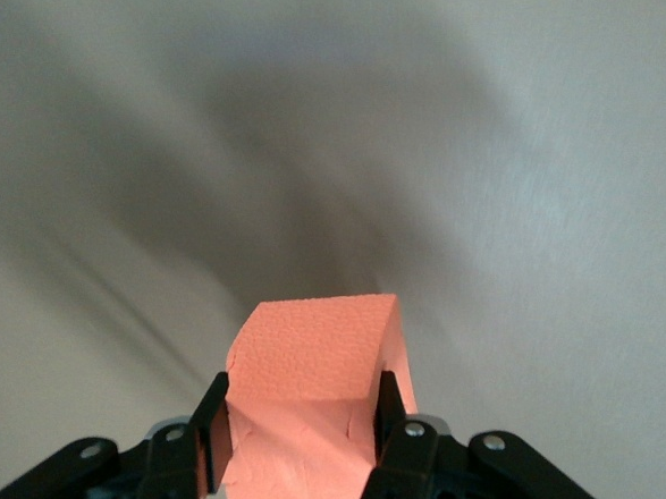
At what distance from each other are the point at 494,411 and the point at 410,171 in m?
0.13

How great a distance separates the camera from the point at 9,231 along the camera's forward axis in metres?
0.24

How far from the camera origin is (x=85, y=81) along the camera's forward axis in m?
0.21

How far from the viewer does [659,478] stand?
0.700ft

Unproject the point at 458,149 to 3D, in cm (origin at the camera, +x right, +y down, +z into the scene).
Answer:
(5.4, -4.3, 18.7)

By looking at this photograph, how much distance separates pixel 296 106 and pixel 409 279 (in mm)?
94

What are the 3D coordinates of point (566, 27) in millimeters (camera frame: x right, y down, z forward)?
(91, -86, 169)

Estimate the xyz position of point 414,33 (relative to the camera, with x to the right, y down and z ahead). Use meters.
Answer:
(0.033, -0.088, 0.178)

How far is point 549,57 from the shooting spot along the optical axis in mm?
172

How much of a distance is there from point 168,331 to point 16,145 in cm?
12.2

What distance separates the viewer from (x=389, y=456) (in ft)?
0.34

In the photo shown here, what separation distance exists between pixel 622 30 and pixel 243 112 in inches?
6.17

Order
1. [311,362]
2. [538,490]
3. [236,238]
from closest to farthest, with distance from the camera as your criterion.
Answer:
1. [538,490]
2. [311,362]
3. [236,238]

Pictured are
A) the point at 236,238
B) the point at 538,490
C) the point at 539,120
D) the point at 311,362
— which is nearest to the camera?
the point at 538,490

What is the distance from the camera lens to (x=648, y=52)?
166 mm

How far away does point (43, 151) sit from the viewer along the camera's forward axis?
8.71 inches

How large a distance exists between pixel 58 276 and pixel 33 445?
12.5 cm

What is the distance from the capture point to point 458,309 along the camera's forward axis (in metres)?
0.21

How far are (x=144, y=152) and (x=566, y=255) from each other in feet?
0.66

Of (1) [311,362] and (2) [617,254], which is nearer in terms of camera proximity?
(1) [311,362]

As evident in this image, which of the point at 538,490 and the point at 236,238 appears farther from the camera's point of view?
the point at 236,238

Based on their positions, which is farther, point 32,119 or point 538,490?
point 32,119

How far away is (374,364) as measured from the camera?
136mm
